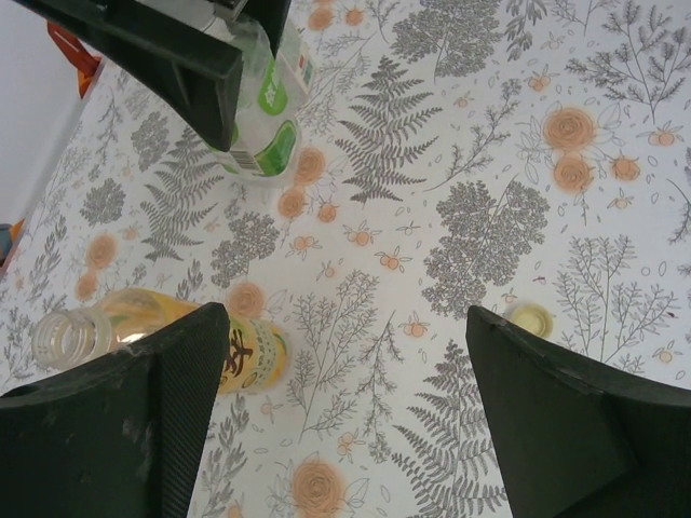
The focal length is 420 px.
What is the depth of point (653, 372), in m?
0.298
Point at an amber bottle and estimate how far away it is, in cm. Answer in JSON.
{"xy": [243, 356], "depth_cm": 29.4}
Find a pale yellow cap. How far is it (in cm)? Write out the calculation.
Pixel: (531, 317)
Edge pixels: (511, 305), (552, 328)
Span in pixels = √((552 - 511)² + (328 - 305)²) = 47 px
Actual span ≈ 3.4 cm
Distance = focal length · actual span / span in pixels = 420 · 3.4 / 47 = 30.4 cm
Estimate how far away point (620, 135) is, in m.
0.343
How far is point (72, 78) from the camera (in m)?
0.555
